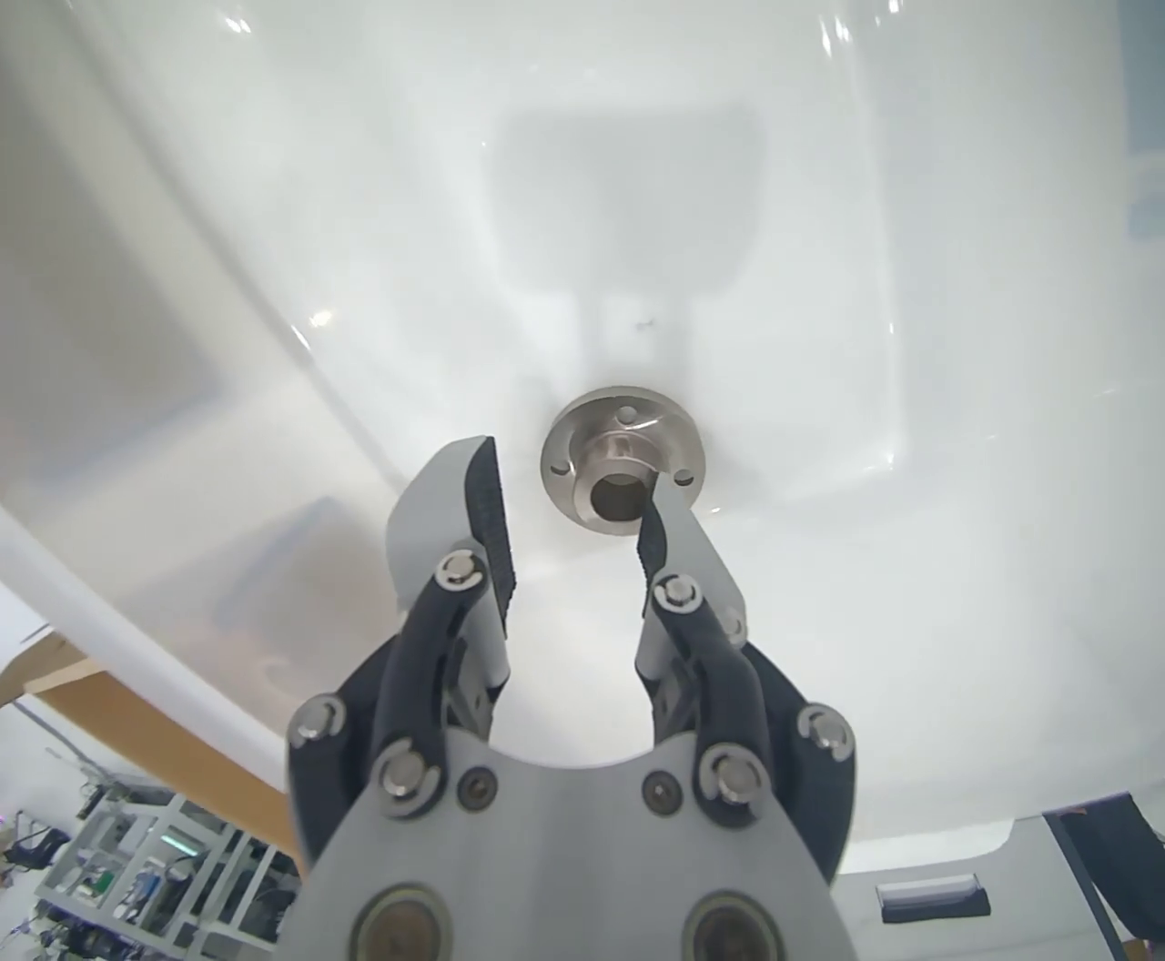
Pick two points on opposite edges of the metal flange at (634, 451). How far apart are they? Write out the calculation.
Physical size ~ 5.2 cm
Edges: (549, 497), (693, 420)
Size in the image = sqrt((693 - 549)**2 + (497 - 420)**2) = 163 px
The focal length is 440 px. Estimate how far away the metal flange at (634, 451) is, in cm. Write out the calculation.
Distance from the camera = focal length * physical size / size in the image = 440 * 5.2 / 163 = 14.0 cm
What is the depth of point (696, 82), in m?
0.097
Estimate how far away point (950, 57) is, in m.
0.085
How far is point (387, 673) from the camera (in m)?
0.073
